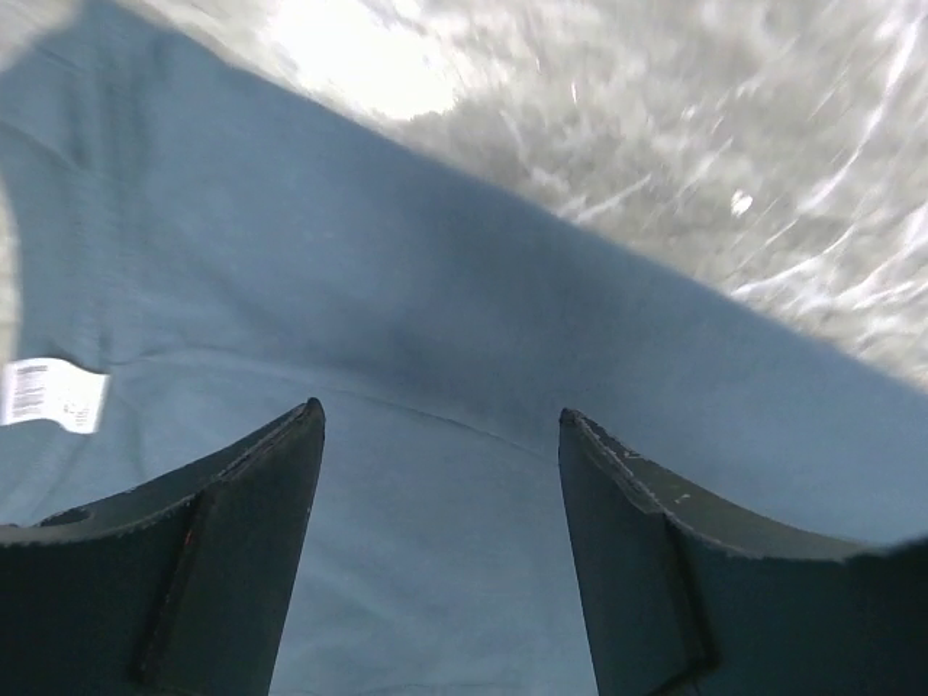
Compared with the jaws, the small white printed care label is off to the left.
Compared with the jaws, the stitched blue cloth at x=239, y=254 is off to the left.
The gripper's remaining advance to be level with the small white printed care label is thirty-five millimetres.
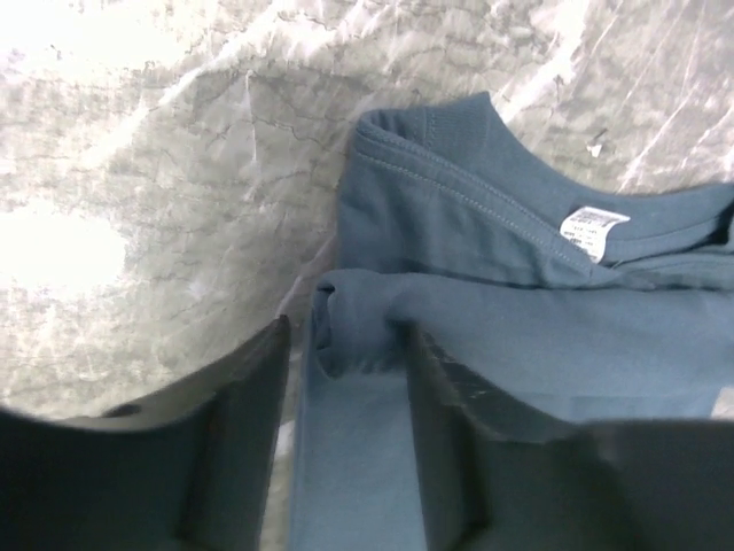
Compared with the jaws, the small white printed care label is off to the right.
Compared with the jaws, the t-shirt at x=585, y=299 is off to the right.
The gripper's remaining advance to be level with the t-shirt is thirty-nine millimetres.
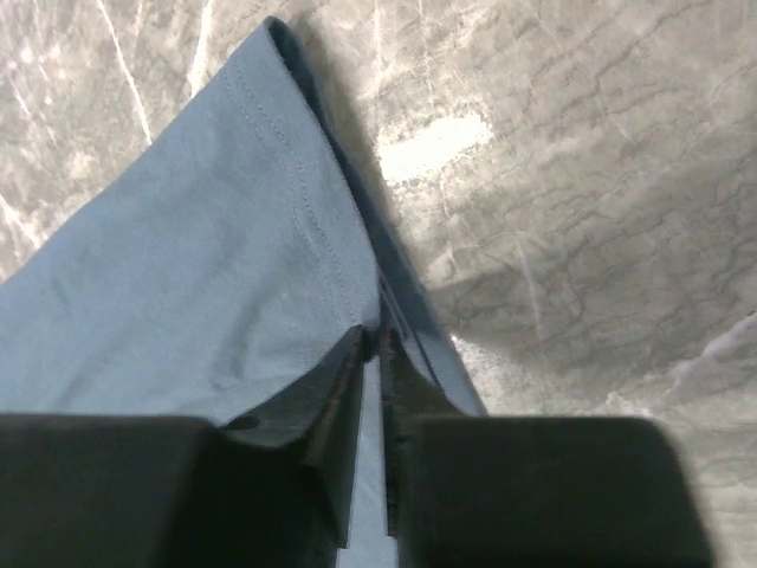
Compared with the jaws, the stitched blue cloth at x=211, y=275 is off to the left.
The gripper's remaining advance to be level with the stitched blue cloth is thirty-nine millimetres.
